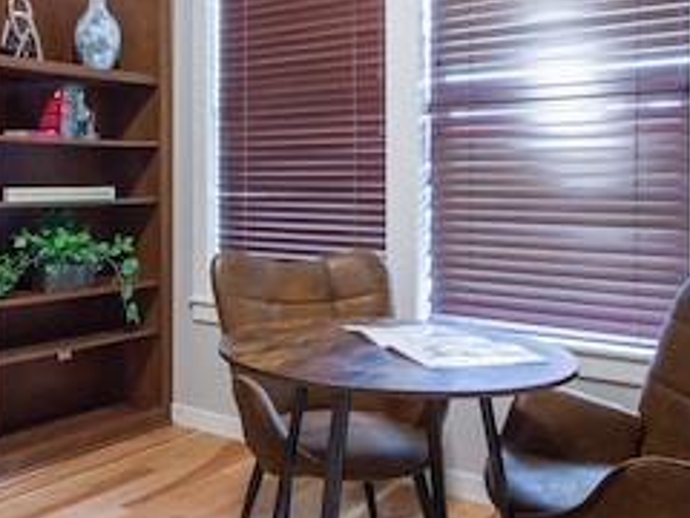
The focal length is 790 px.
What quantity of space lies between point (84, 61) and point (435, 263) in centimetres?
166

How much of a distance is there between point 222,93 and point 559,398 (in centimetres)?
192

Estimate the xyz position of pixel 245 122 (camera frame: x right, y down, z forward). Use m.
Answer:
(-0.44, -0.60, 3.41)

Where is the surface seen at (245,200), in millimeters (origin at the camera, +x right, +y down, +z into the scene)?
(-449, -265, 3465)

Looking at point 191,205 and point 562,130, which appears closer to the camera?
point 562,130

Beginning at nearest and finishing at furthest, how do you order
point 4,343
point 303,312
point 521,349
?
point 521,349 < point 303,312 < point 4,343

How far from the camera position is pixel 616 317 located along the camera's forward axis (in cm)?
279

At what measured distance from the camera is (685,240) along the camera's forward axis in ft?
8.79

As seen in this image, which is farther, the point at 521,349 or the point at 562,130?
the point at 562,130

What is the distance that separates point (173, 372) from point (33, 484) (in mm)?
919

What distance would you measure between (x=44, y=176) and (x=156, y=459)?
1.29 meters

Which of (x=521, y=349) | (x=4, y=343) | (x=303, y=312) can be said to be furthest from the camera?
(x=4, y=343)

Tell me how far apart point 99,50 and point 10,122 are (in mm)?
500

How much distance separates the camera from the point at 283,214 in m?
3.38

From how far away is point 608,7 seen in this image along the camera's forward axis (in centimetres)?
269

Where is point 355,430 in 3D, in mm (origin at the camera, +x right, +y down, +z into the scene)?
(2, 451, 2294)

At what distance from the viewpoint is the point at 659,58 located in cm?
265

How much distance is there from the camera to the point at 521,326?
9.59ft

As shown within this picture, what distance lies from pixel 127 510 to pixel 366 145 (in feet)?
5.23

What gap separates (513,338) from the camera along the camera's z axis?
2249 millimetres

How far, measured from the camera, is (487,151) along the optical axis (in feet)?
9.60

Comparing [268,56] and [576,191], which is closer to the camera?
[576,191]

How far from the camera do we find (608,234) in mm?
2775
